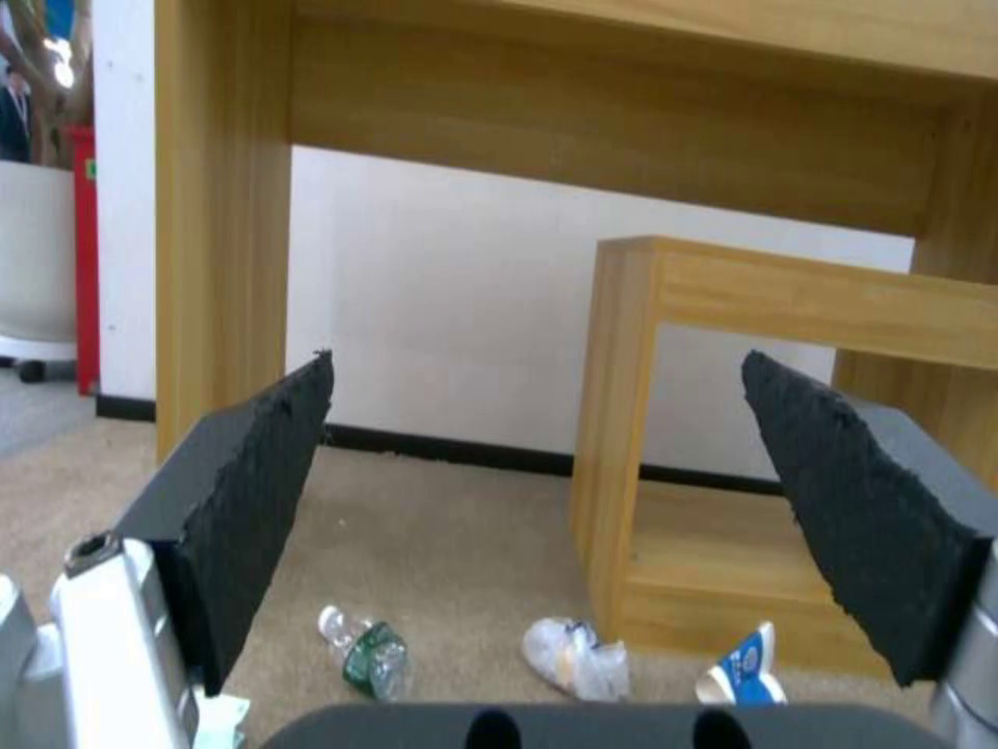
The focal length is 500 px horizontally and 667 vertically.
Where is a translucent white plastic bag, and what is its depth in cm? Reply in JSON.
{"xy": [562, 648], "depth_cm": 66.9}
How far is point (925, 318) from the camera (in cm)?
72.2
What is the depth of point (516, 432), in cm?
134.6
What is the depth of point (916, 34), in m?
0.65
